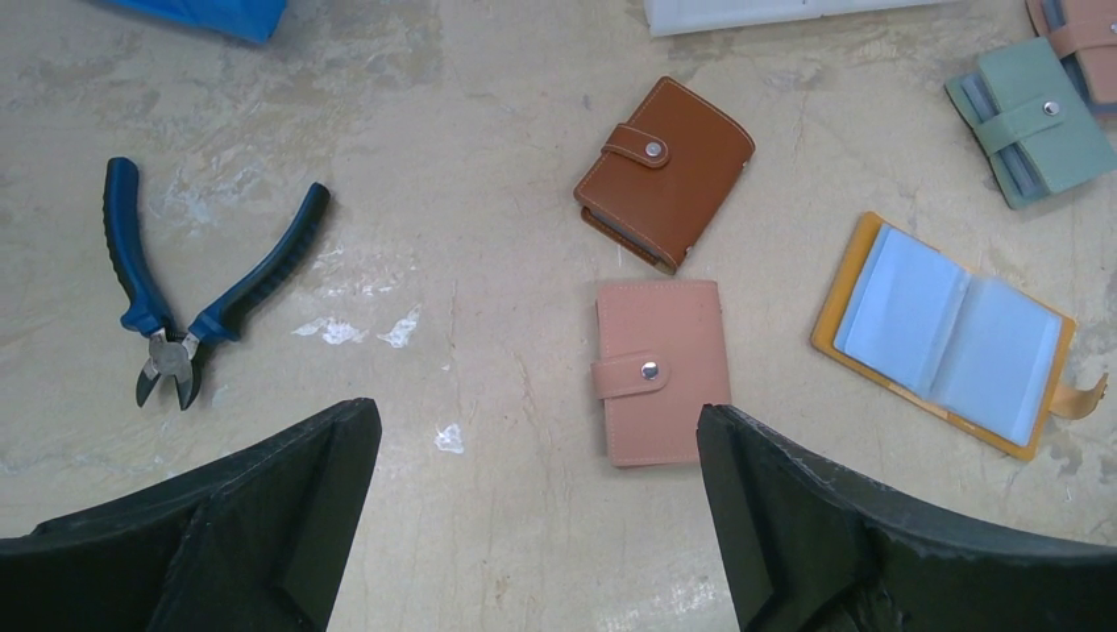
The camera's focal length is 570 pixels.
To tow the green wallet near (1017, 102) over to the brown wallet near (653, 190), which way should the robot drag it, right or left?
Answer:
left
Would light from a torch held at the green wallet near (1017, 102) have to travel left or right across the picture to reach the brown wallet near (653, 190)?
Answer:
left
